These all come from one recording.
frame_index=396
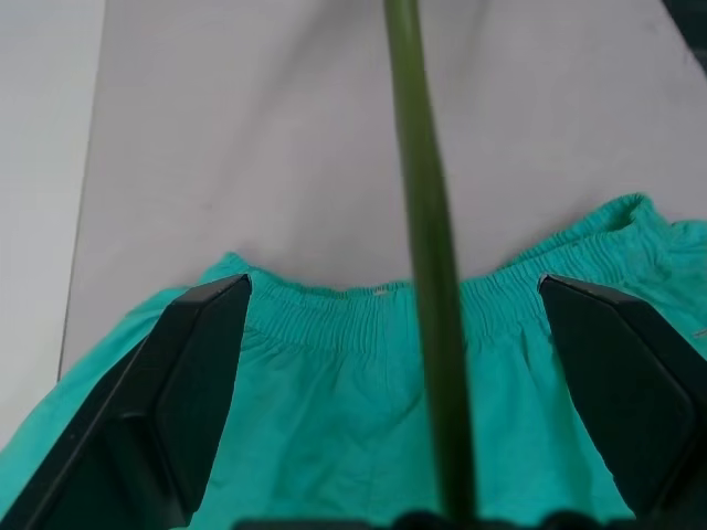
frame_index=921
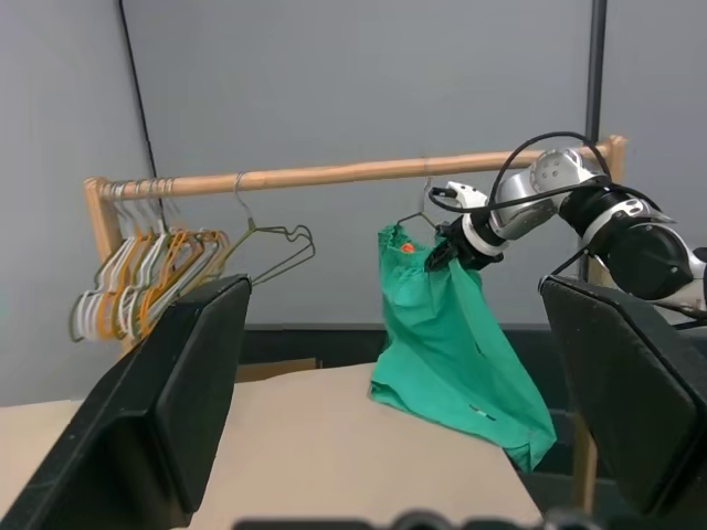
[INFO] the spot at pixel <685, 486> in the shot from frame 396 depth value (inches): 2.4
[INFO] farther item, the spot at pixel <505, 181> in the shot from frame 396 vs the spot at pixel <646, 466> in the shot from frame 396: spot at pixel <505, 181> in the shot from frame 396
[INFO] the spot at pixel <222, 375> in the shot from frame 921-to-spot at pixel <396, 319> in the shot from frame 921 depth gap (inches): 22.0
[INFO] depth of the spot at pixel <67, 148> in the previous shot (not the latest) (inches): 10.3
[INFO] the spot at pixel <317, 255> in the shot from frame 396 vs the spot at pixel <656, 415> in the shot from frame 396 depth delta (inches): 6.1
